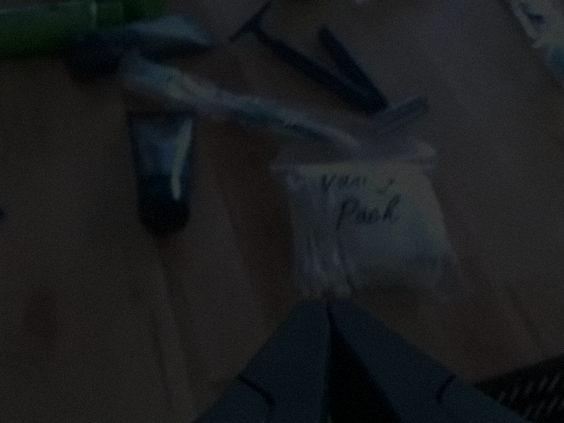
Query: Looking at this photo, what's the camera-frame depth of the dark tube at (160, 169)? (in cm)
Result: 35.2 cm
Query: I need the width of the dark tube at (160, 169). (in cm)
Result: 3.3 cm
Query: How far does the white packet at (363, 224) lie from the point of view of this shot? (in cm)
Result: 33.5 cm
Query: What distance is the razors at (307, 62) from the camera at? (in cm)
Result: 43.8 cm
